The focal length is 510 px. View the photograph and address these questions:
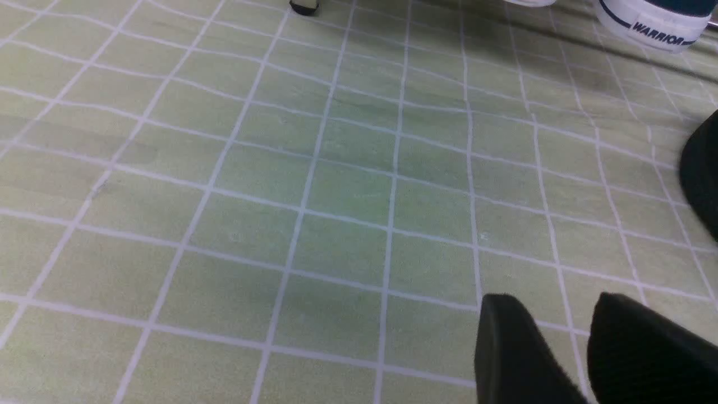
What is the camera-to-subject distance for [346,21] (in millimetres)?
420

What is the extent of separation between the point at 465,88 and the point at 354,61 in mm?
88

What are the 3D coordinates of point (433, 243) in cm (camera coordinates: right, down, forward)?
(3.9, 1.9, 27.7)

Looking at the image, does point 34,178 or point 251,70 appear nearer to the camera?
point 34,178

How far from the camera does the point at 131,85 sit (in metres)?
0.308

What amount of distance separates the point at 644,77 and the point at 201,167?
0.418 meters

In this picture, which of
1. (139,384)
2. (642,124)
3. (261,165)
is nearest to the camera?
(139,384)

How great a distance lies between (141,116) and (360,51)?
0.577 ft

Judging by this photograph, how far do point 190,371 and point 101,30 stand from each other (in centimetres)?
25.0

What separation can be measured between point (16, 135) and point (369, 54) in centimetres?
24.1

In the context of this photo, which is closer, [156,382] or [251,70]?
[156,382]

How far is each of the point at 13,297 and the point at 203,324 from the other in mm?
76

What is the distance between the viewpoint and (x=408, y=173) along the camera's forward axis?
311 millimetres

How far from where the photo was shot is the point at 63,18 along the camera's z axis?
336 mm

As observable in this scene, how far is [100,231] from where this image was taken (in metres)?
0.236

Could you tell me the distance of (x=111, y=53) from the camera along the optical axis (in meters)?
0.323

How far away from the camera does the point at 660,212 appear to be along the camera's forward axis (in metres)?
0.340

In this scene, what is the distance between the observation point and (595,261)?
295 mm

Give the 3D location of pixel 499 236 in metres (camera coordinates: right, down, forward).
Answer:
(0.080, 0.016, 0.292)

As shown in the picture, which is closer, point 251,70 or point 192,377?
point 192,377

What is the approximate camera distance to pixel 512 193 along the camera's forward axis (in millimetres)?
319

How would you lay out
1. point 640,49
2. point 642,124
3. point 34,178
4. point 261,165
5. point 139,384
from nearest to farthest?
point 139,384 < point 34,178 < point 261,165 < point 642,124 < point 640,49

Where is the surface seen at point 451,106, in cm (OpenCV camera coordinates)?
(6.6, -7.4, 36.9)
